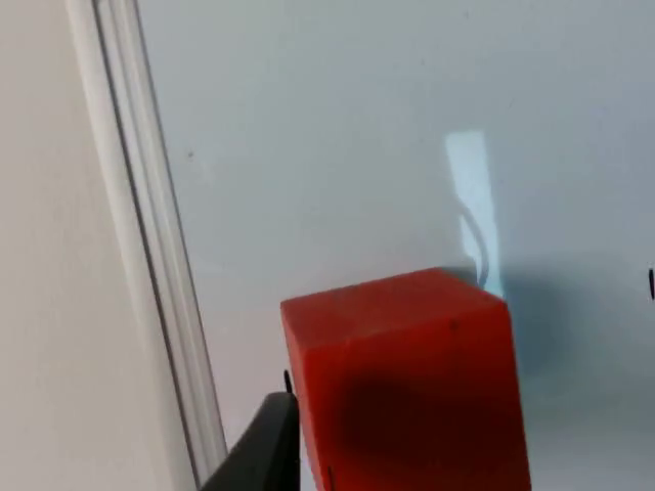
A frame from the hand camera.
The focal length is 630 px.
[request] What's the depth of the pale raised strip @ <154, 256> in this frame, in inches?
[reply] I'd estimate 7.5 inches.
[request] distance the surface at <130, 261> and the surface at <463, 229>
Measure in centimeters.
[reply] Just about 10.6 centimeters.
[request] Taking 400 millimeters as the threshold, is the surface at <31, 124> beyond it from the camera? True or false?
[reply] false
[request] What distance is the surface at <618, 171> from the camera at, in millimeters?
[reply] Somewhere near 217 millimeters.
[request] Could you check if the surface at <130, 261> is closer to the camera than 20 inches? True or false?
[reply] true
